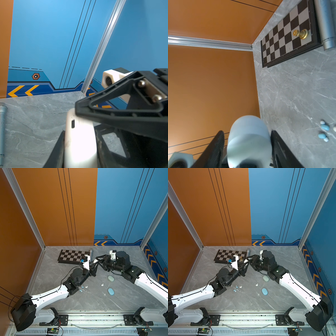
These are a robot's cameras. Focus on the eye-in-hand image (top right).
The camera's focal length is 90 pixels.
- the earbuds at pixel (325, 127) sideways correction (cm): 24.1 right
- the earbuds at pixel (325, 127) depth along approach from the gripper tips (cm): 13.3
